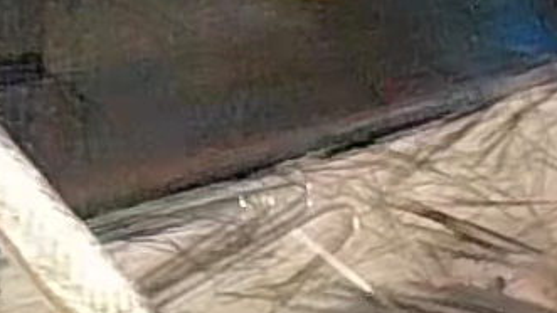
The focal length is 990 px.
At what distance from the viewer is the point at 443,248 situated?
359mm

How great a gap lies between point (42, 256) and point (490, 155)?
19.1 centimetres

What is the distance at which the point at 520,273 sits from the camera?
355 millimetres

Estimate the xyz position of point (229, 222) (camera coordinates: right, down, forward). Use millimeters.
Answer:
(-18, 25, 368)

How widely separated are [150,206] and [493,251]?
0.425 feet

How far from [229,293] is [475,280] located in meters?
0.090

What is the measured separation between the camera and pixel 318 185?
1.204 feet

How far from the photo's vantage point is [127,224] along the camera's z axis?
372 millimetres

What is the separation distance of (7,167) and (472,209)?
186 millimetres

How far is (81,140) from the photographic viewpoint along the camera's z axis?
0.369 metres

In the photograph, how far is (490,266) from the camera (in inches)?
14.04

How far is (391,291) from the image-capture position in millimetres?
351

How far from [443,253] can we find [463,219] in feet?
0.048

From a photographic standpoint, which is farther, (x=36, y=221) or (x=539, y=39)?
(x=539, y=39)

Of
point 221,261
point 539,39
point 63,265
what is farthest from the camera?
point 221,261

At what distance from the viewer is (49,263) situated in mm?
232

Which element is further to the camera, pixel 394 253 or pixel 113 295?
pixel 394 253

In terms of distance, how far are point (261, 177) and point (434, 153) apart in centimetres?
6.6

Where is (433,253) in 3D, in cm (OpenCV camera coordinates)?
(5.7, 3.6, 35.9)

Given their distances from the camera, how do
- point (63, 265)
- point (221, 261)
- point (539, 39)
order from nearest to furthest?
point (63, 265) < point (539, 39) < point (221, 261)

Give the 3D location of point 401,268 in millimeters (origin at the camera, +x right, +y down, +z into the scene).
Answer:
(45, 41, 359)

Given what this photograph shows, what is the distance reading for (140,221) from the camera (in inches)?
14.66
